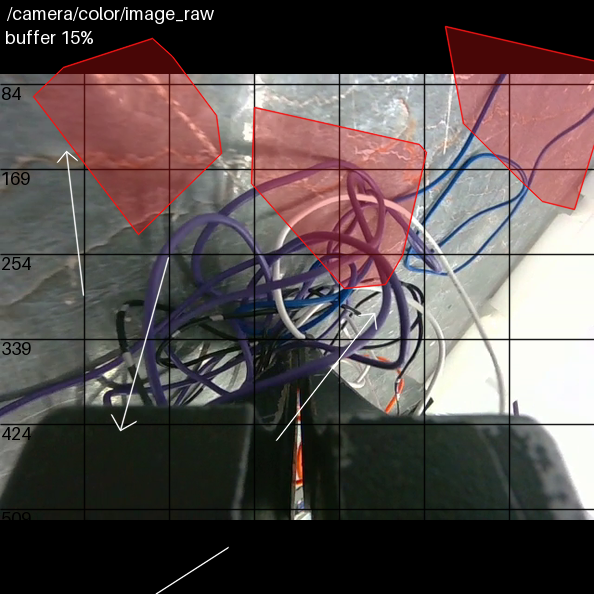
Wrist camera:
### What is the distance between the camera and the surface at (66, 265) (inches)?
In camera coordinates, the surface at (66, 265) has a depth of 2.8in.

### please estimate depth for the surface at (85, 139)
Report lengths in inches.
The camera's distance to the surface at (85, 139) comes out to 2.4in.

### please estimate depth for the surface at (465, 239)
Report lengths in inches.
The estimated depth of the surface at (465, 239) from the camera is 8.3in.

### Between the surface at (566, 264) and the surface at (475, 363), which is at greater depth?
Of the surface at (566, 264) and the surface at (475, 363), the one farther from the camera is the surface at (475, 363).

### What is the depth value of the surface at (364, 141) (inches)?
The surface at (364, 141) is at a depth of 4.1in.

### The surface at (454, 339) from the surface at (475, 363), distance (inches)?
Measured in 3D, the distance from the surface at (454, 339) to the surface at (475, 363) is 1.2in.

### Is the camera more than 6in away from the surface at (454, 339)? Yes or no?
yes

